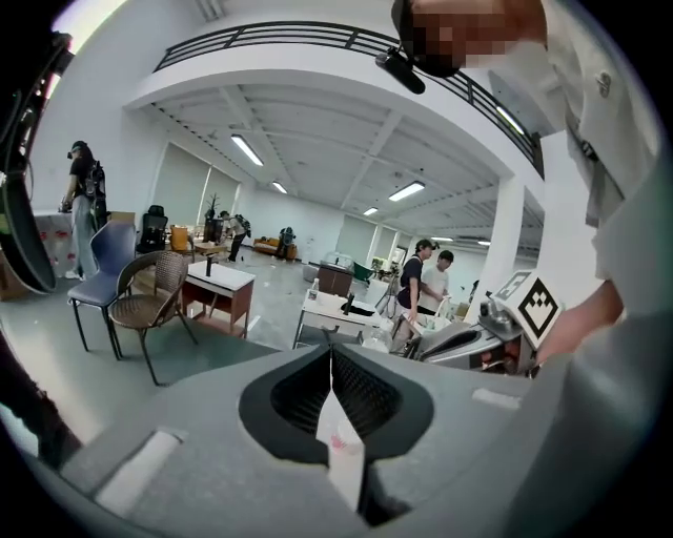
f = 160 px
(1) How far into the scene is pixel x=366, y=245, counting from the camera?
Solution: approximately 196.2 in
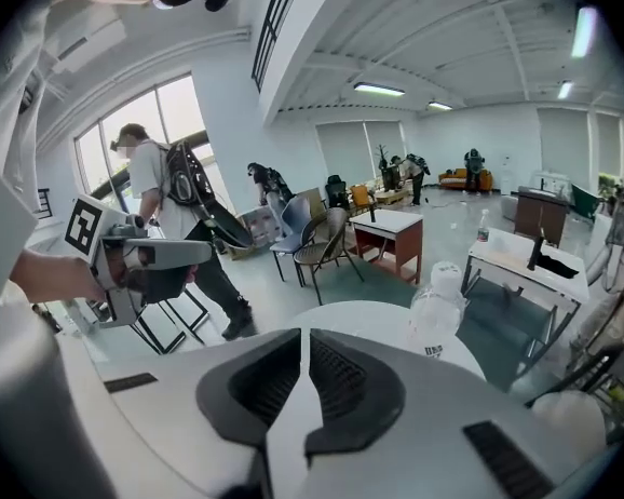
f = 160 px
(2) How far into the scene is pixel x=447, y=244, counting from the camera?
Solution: approximately 80.7 in
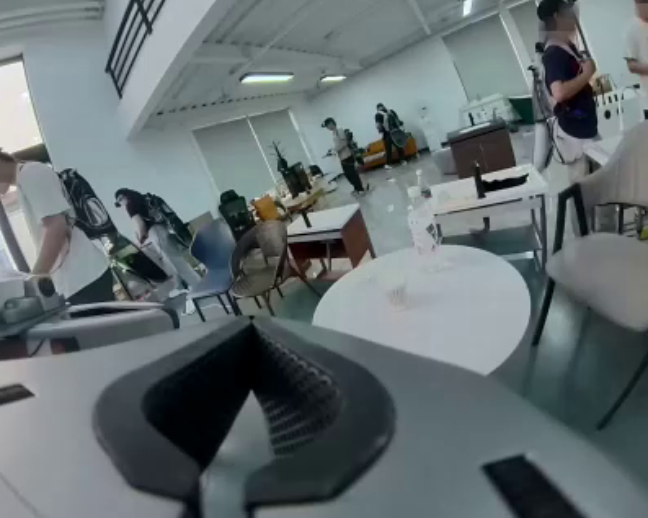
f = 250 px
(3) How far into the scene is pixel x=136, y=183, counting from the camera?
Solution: approximately 115.0 in
